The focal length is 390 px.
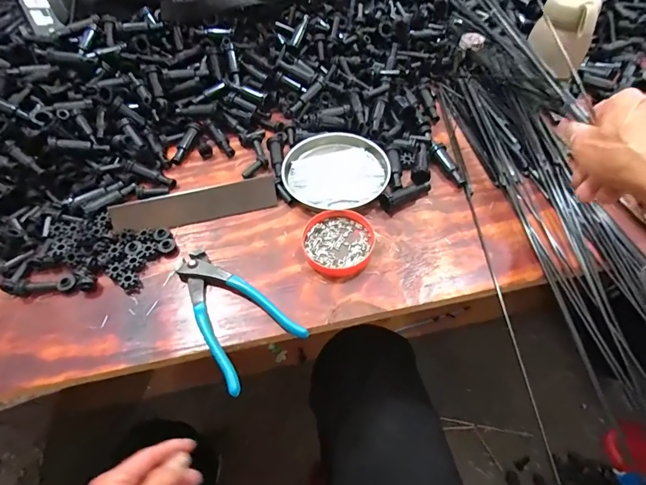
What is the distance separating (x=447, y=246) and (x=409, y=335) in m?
0.810

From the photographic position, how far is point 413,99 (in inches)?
23.10

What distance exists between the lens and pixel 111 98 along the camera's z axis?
543mm

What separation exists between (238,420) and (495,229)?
99.3cm

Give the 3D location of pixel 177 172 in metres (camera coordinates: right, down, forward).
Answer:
(-0.194, -0.094, 0.534)

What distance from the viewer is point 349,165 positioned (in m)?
0.520

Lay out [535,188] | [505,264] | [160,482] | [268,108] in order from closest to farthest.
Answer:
[160,482] < [505,264] < [535,188] < [268,108]

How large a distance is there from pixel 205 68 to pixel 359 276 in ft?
1.436

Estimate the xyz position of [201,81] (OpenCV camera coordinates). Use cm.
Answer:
(-18.2, -24.3, 60.1)

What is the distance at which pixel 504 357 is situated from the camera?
109.0cm

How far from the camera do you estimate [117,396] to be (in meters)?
1.104

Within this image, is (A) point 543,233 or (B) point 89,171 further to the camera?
(B) point 89,171

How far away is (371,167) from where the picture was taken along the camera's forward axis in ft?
1.677

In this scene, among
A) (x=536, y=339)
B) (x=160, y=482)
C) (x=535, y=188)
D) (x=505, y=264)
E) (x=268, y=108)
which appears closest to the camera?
(x=160, y=482)

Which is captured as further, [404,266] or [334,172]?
[334,172]

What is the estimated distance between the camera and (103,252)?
0.445 meters

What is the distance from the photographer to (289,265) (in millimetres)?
435

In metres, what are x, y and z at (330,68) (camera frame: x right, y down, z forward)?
(0.013, -0.268, 0.602)

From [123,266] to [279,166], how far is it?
21.8cm

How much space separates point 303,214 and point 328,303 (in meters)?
0.127

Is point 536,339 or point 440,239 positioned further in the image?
point 536,339

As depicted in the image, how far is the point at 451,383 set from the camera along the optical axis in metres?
1.116

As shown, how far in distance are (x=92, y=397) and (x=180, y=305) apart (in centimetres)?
88.9
